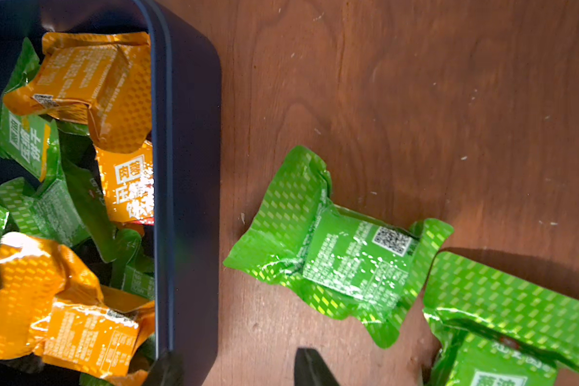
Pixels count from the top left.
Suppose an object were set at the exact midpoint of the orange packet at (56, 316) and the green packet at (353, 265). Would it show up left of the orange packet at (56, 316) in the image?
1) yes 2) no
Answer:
2)
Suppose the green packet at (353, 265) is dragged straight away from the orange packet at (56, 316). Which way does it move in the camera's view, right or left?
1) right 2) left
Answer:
1)
